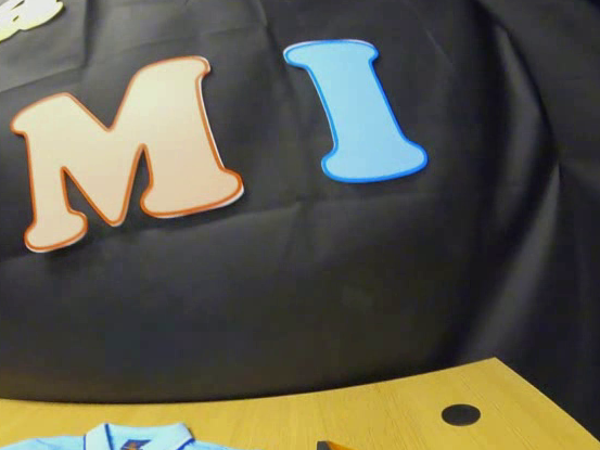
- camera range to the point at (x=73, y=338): 462 mm
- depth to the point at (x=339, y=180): 516 mm
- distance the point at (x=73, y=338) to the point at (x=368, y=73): 721 mm
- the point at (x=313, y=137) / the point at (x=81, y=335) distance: 522 mm
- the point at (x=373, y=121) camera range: 532 mm
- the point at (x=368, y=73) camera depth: 545 mm
